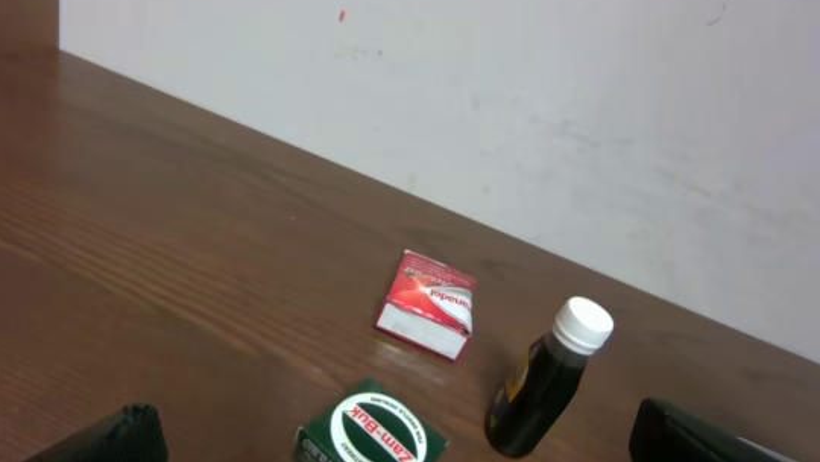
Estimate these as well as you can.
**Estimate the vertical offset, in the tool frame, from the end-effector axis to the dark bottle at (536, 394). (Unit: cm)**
It's 13.6 centimetres down.

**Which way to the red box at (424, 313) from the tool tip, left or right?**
Easy: right.

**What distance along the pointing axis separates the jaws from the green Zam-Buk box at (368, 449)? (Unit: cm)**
11.5 centimetres.

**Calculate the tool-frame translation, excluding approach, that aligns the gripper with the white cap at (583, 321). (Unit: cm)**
Go 11.1 centimetres right and 8.5 centimetres down.

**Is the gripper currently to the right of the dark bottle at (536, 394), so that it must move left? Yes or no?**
no

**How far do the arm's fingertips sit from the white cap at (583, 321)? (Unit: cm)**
The white cap at (583, 321) is 21.3 centimetres away.

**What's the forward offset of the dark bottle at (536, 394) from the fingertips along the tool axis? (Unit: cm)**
That'd be 15.9 centimetres.

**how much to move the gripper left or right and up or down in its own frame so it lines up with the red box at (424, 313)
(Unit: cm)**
Shift 2.7 centimetres right and 13.0 centimetres down.

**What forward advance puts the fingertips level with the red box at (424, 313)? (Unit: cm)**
The red box at (424, 313): 23.8 centimetres.

